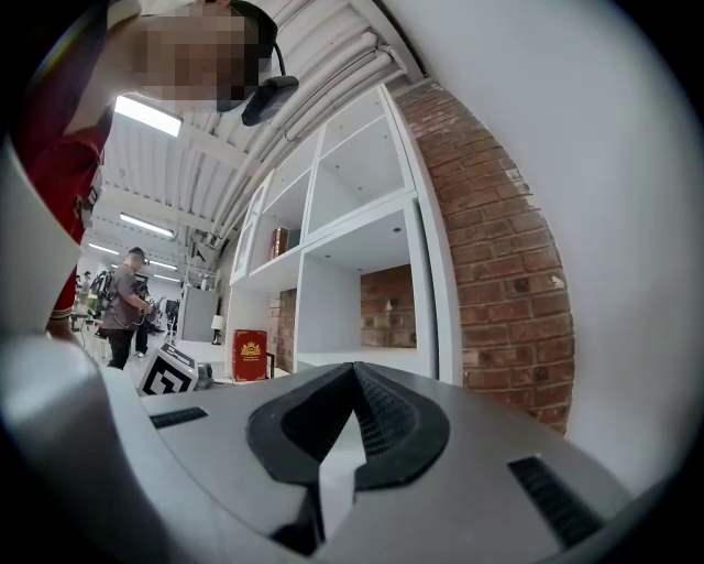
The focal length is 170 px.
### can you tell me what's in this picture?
it's a wide fisheye view from a gripper with dark jaws, facing a mostly empty white shelving unit against a brick wall, with a red book-like item near its base, a person in red close by on the left and others further back in a bright room.

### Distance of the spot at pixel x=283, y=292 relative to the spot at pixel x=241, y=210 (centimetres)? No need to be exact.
182 cm.

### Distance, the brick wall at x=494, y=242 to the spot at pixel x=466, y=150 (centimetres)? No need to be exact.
41 cm.

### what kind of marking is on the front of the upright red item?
it has a gold emblem with a thin gold border around the edge.

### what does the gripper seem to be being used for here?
it's hard to say for sure, but it may be for handling books around the shelving unit.

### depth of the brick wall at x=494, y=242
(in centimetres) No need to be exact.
39 cm.

